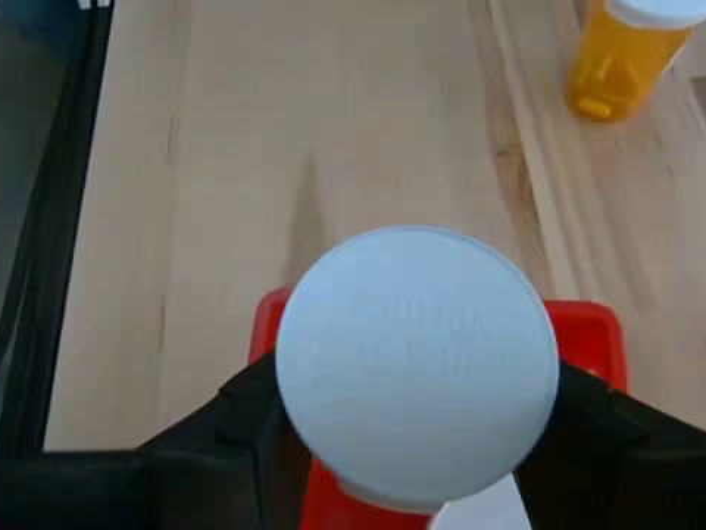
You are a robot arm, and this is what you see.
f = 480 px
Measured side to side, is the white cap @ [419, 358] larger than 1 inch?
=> yes
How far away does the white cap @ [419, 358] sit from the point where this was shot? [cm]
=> 7.5 centimetres
